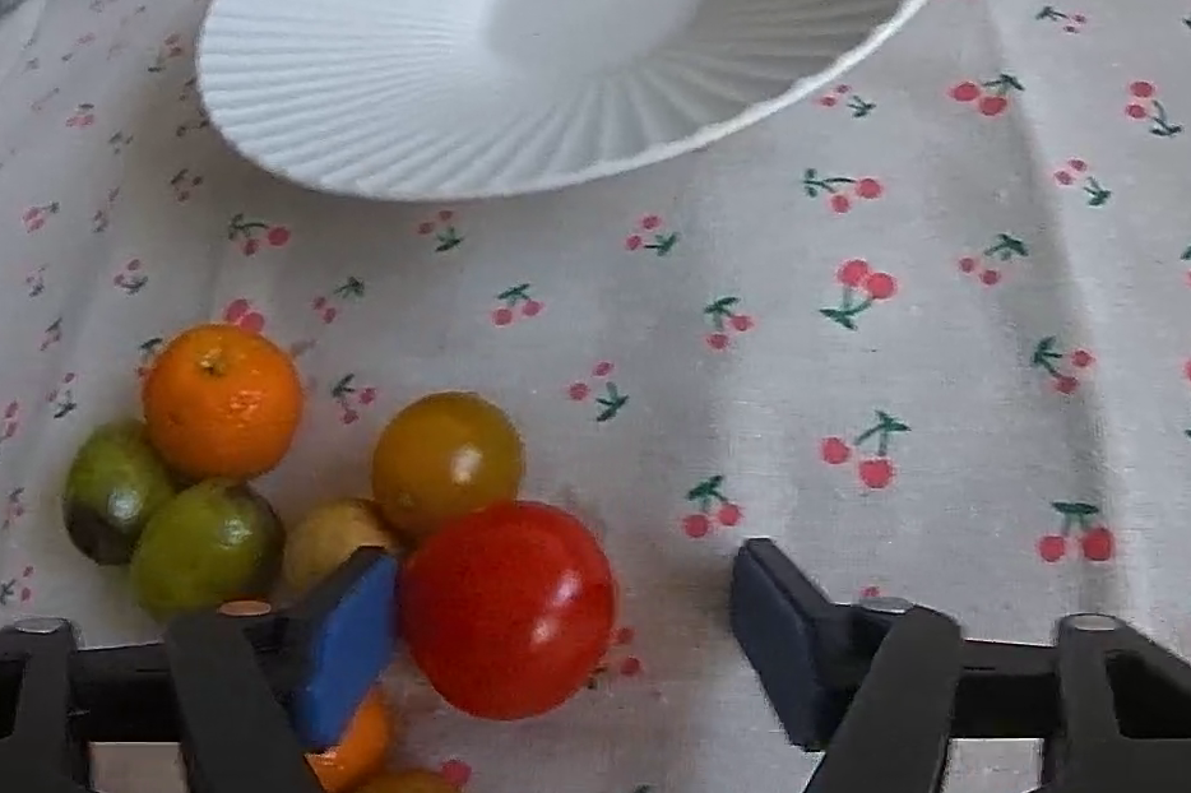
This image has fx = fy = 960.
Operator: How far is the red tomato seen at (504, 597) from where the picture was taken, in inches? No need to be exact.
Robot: 6 in
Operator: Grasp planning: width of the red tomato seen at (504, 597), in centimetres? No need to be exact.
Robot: 4 cm
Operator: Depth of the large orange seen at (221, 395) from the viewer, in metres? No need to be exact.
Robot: 0.20 m
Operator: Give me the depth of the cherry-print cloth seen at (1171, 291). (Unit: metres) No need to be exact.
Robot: 0.17 m
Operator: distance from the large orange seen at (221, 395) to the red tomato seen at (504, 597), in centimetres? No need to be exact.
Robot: 8 cm
